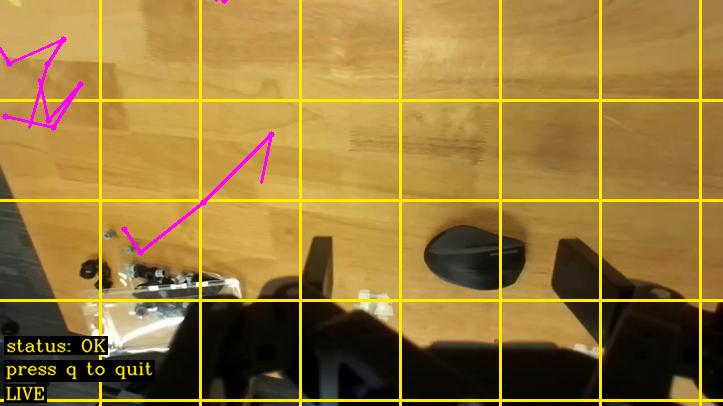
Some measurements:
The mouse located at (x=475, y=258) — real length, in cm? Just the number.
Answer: 10.2
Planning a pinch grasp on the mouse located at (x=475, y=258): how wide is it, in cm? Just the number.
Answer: 6.4
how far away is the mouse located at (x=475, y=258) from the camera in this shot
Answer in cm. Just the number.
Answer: 42.1
